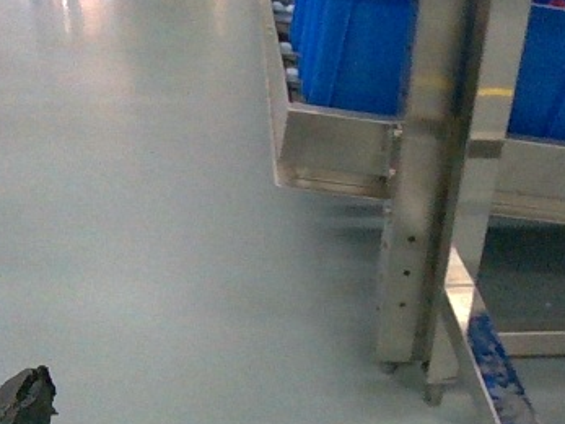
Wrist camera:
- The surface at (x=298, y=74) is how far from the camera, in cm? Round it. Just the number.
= 91
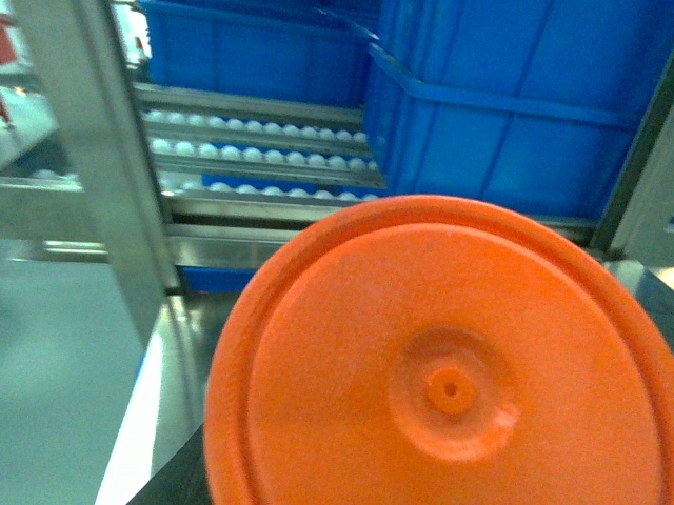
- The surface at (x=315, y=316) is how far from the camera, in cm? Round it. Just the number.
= 8
